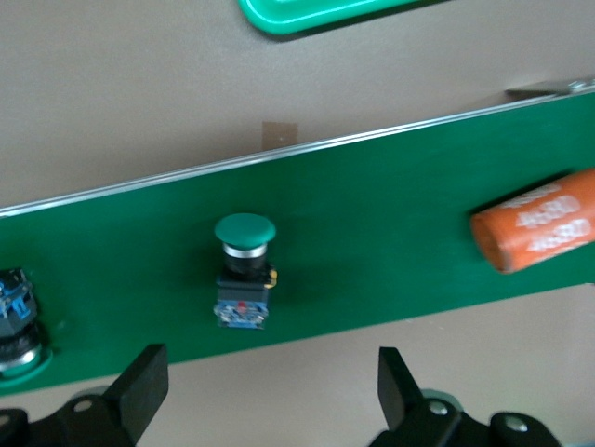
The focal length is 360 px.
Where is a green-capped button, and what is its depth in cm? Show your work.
Pixel: (244, 230)
Opposite edges: (215, 231), (275, 231)
Apparent size = 275 - 215 = 60 px
Real size ≈ 4.0 cm
Distance from the camera = focal length * real size / apparent size = 360 * 4.0 / 60 = 24.0 cm
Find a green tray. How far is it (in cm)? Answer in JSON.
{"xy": [273, 16], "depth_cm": 24.4}
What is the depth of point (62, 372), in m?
0.288
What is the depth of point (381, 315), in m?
0.282
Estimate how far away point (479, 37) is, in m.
0.275
